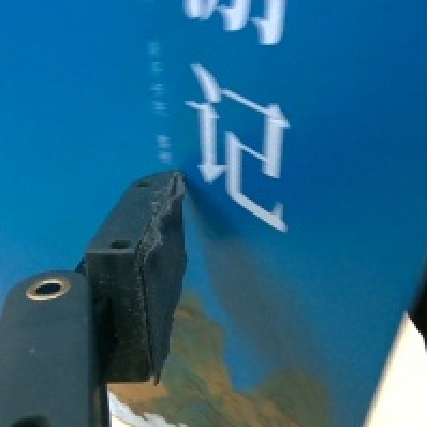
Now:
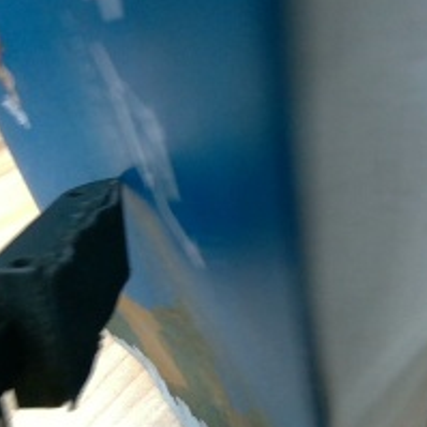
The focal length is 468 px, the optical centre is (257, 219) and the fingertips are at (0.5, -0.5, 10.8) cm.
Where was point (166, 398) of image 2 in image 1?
[129, 421]
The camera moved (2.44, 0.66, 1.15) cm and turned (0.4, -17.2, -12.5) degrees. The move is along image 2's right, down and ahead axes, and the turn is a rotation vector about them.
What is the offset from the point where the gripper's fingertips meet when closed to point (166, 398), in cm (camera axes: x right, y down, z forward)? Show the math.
Match in image 1: (129, 421)
Lens distortion: small
With the camera's turn undone = (129, 421) rotated by (-0.4, 17.2, 12.5) degrees = (233, 399)
Disparity in x = 233 − 166 = 67 px
Pixels from centre = 233 − 257 = -24 px
Depth = (focal length × move right − pixels from centre × move ahead) / disparity = (468 × 2.44 − (-24) × 1.15) / 67 = (1141.92 − (-27.6)) / 67 = 1169.52 / 67 = 17.5 cm
Right of the camera = (x − centre x) × depth / focal length = (166 − 257) × 17.5 / 468 = -3.4 cm
Down from the camera = (y − centre y) × depth / focal length = (398 − 219) × 17.5 / 468 = 6.7 cm
From the fingertips = (right, down, depth) − fingertips = (-3.4, 6.7, 17.5) − (0.5, -0.5, 10.8) = (-3.9, 7.2, 6.7) cm
Between the fingers? no
